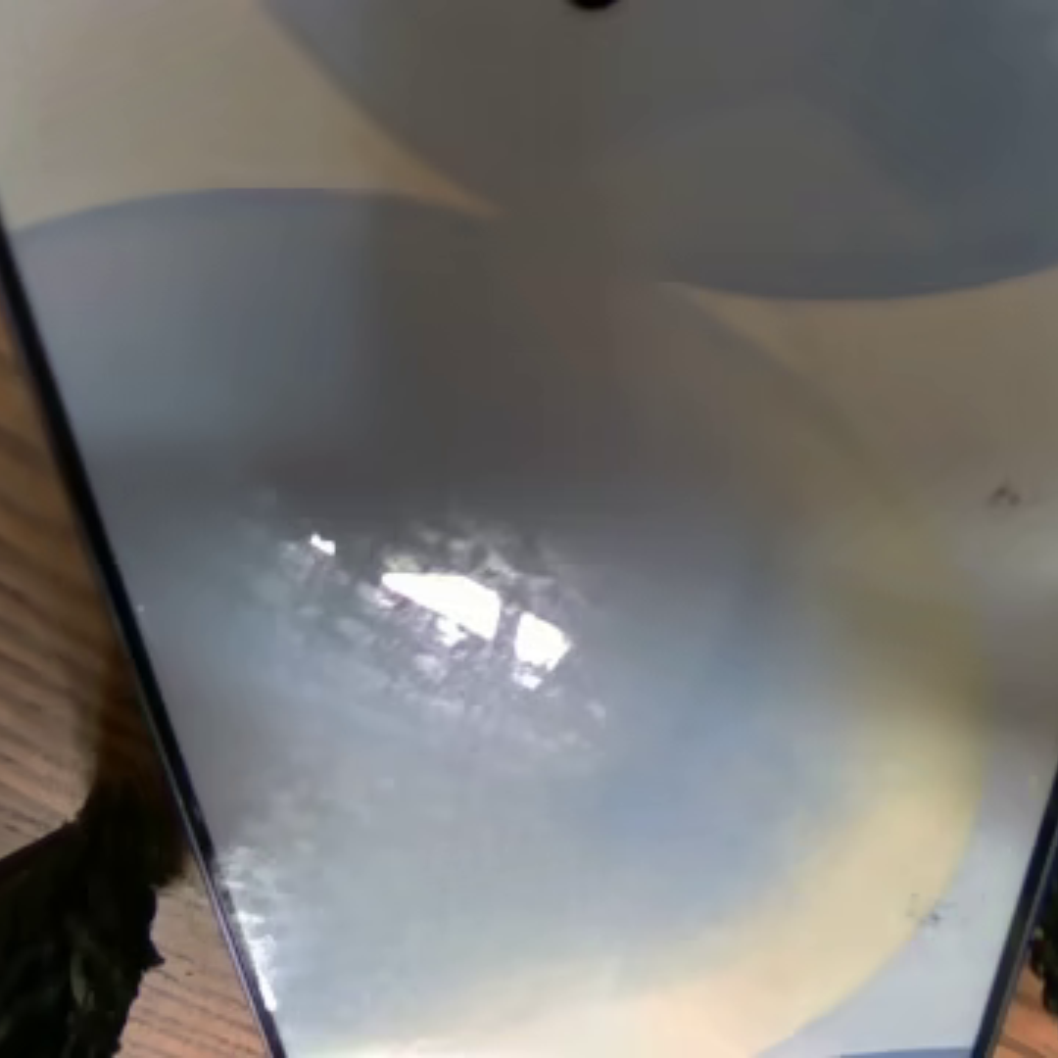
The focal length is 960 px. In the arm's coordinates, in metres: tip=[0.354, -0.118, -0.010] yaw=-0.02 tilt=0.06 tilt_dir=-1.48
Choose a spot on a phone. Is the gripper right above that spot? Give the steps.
Phone: at (615, 339)
Where the gripper would land: (598, 868)
Gap right in the image ≈ 0.001 m
Gap up in the image ≈ 0.055 m
Image right, in the arm's axes = (cos(yaw), sin(yaw)) = (cos(-0.02), sin(-0.02)) = (1.000, -0.020)
Image up, in the arm's axes = (-sin(yaw), cos(yaw)) = (0.020, 1.000)
Move = gap right * image right + gap up * image up = 0.001 * (1.000, -0.020) + 0.055 * (0.020, 1.000) = (0.002, 0.055) m
Goal = tip + move = (0.354, -0.118) + (0.002, 0.055) = (0.356, -0.063) m
Distance to move = sqrt(0.002^2 + 0.055^2) = 0.055 m
Lined up (within 0.02 m)? 0.055 >= 0.02, so no
